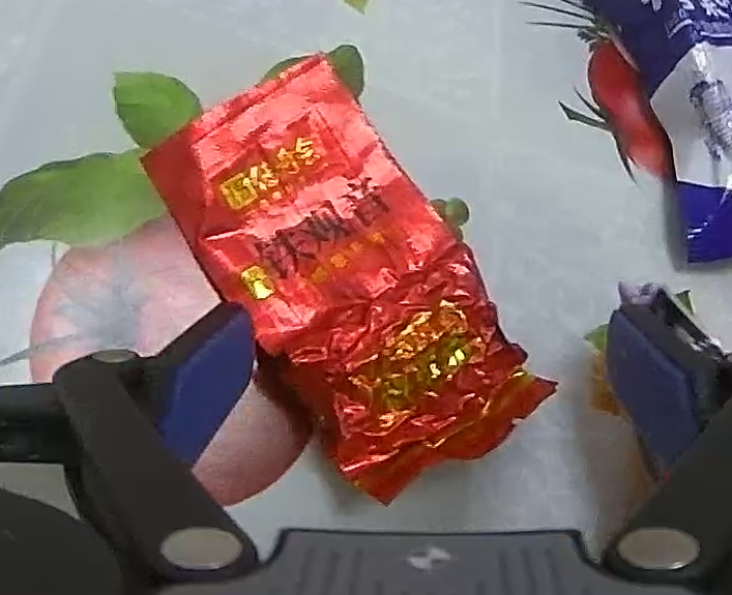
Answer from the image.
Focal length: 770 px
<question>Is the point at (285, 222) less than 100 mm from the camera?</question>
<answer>Nope</answer>
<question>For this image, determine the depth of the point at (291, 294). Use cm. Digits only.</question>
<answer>17</answer>
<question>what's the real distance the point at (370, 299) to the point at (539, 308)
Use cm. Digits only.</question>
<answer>6</answer>
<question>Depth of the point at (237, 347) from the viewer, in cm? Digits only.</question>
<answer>14</answer>
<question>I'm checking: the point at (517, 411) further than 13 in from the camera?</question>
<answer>Nope</answer>
